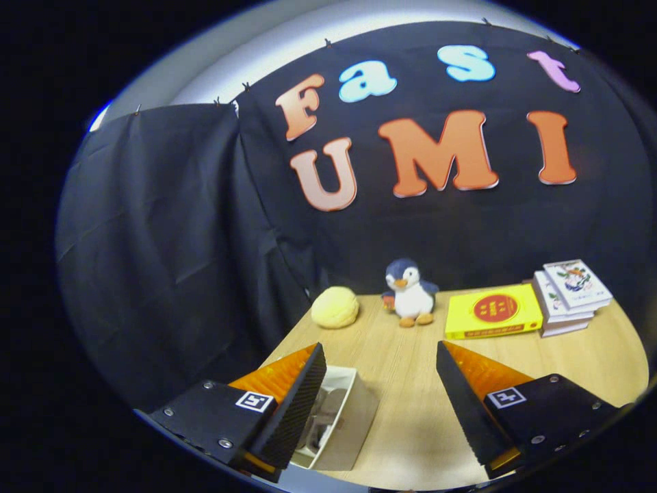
**Question:** Need depth of the point at (x=417, y=117) from the camera.
(A) 1265 millimetres
(B) 293 millimetres
(C) 609 millimetres
(D) 2626 millimetres
**Answer:** (C) 609 millimetres

**Question:** What's the range from the camera to the point at (x=400, y=125)?
(A) 3097 millimetres
(B) 654 millimetres
(C) 301 millimetres
(D) 1423 millimetres
**Answer:** (B) 654 millimetres

**Question:** What is the direct line distance between the point at (x=400, y=125) and the point at (x=460, y=322)?
(A) 3304 millimetres
(B) 360 millimetres
(C) 753 millimetres
(D) 1577 millimetres
**Answer:** (C) 753 millimetres

**Question:** Could you check which is nearer to the camera, the point at (x=481, y=223) or the point at (x=460, y=322)?
(A) the point at (x=481, y=223)
(B) the point at (x=460, y=322)
**Answer:** (B) the point at (x=460, y=322)

**Question:** Compute the depth of the point at (x=340, y=253) in camera coordinates.
(A) 1054 millimetres
(B) 557 millimetres
**Answer:** (A) 1054 millimetres

**Question:** From the camera, how far is the point at (x=316, y=324)?
(A) 390 millimetres
(B) 3192 millimetres
(C) 786 millimetres
(D) 1584 millimetres
**Answer:** (C) 786 millimetres

**Question:** How far away from the viewer does the point at (x=317, y=124) sit?
(A) 847 millimetres
(B) 1302 millimetres
**Answer:** (A) 847 millimetres

